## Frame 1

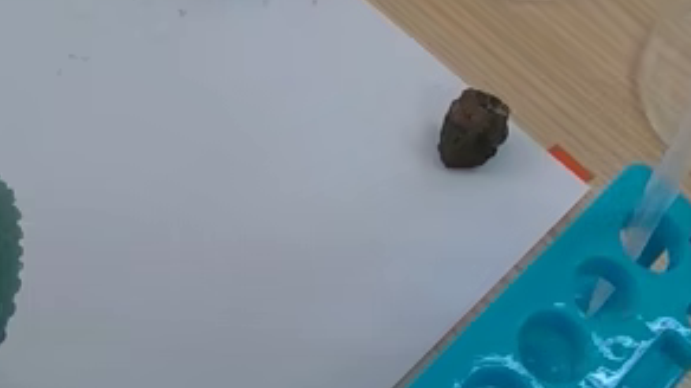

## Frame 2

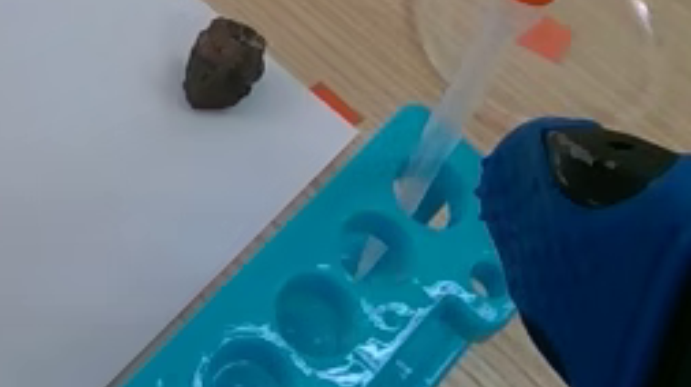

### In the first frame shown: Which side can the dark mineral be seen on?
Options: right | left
right

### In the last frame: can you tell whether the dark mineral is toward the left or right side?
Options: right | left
left

